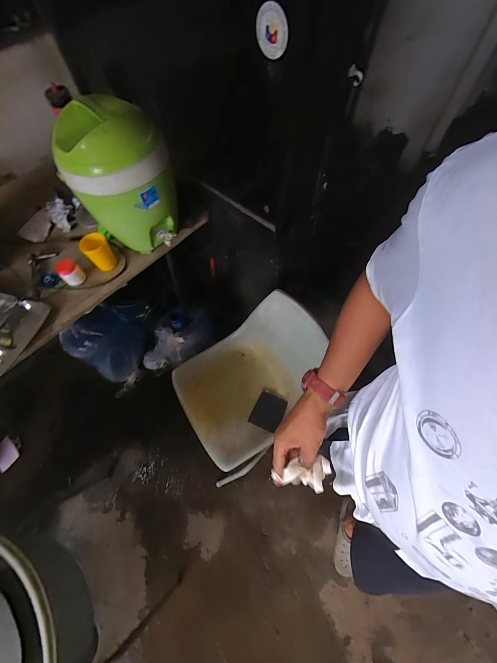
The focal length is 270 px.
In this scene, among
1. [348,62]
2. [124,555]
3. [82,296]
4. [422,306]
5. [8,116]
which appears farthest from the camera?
[124,555]

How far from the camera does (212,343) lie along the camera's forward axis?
1.216 metres

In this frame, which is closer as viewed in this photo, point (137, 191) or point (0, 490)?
point (137, 191)

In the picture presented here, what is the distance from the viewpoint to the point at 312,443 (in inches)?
17.52

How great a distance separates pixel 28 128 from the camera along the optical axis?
3.487 feet

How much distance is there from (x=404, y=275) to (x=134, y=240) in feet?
2.742

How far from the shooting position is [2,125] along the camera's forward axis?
1.019m

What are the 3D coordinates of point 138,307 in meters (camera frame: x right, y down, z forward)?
(-0.538, -0.115, 1.334)

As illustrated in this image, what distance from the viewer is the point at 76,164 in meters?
0.647

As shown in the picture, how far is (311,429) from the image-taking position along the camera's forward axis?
440mm

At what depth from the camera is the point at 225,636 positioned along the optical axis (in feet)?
3.442

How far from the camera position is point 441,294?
22.6cm

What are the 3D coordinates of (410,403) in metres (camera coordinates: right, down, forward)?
(0.163, 0.072, 0.276)

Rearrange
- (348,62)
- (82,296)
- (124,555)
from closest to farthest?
(348,62)
(82,296)
(124,555)

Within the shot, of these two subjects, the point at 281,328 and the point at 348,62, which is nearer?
the point at 348,62

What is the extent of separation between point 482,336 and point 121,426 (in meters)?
1.473

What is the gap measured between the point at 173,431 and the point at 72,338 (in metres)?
0.629

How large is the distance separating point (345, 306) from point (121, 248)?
2.729ft

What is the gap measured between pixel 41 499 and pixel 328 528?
4.211 feet

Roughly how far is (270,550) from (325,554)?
22.9 centimetres

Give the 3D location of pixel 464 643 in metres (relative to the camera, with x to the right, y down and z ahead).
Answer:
(0.805, 1.166, 1.022)

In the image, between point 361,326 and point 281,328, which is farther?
point 281,328

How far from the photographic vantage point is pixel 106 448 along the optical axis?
1328 millimetres
